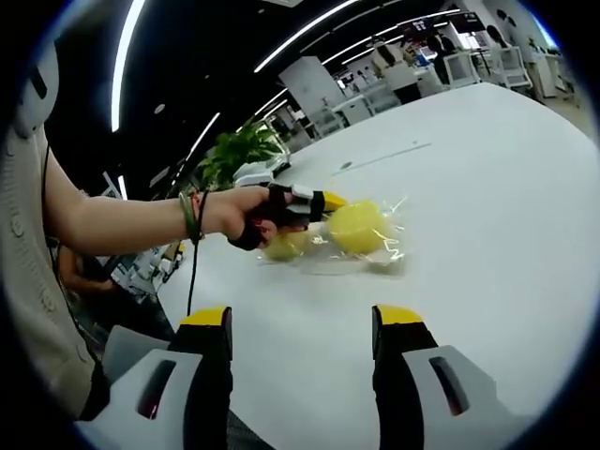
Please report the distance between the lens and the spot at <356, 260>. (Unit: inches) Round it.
roughly 10 in
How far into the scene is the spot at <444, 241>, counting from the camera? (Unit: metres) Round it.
roughly 0.18 m
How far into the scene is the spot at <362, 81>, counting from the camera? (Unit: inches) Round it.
roughly 170 in
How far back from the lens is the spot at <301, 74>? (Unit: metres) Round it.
roughly 4.43 m
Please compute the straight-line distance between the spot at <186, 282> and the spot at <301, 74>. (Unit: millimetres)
roughly 5798 mm
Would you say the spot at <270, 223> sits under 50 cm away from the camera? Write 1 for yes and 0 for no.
1
